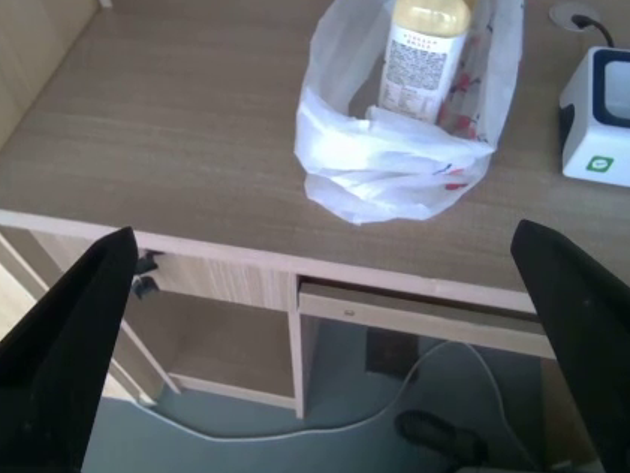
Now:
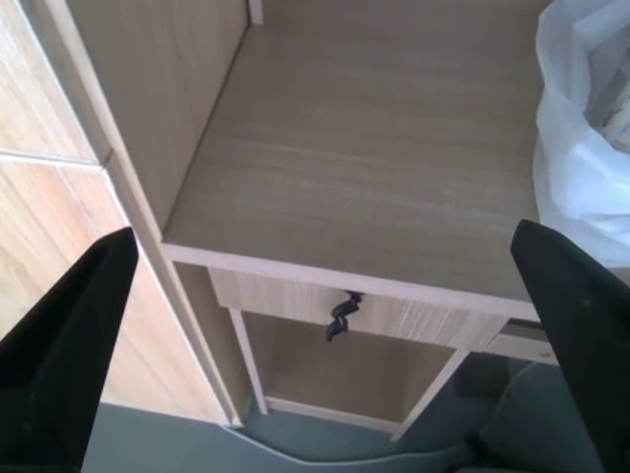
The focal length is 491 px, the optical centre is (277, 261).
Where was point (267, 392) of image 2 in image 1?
[169, 369]
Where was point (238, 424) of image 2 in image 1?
[150, 402]
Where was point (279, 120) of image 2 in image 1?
[102, 95]
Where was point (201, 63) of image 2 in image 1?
[17, 41]
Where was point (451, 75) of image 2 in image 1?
[273, 53]
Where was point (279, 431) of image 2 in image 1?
[190, 409]
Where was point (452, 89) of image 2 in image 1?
[271, 65]
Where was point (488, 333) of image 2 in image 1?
[288, 291]
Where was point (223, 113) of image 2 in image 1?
[54, 89]
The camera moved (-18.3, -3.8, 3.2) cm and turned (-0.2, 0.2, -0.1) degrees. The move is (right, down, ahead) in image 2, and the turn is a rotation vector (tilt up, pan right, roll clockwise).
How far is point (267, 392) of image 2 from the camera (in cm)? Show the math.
Match in image 1: (169, 369)
Lens distortion: small
With the camera's turn undone = (169, 369) rotated by (0.2, -0.2, 0.1) degrees = (167, 367)
Parallax in x = 167 − 267 = -100 px
Pixels from centre = 167 − 277 = -110 px
Depth = (focal length × move right − pixels from centre × move ahead) ÷ parallax = (491 × (-18.3) − (-110) × 3.2) ÷ (-100) = (-8985.3 − (-352)) ÷ (-100) = -8633.3 ÷ (-100) = 86.3 cm
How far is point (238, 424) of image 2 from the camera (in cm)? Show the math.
Match in image 1: (150, 402)
Lens distortion: small
With the camera's turn undone = (150, 402) rotated by (0.2, -0.2, 0.1) degrees = (148, 400)
Parallax in x = 148 − 238 = -90 px
Pixels from centre = 148 − 277 = -129 px
Depth = (focal length × move right − pixels from centre × move ahead) ÷ parallax = (491 × (-18.3) − (-129) × 3.2) ÷ (-90) = (-8985.3 − (-412.8)) ÷ (-90) = -8572.5 ÷ (-90) = 95.2 cm
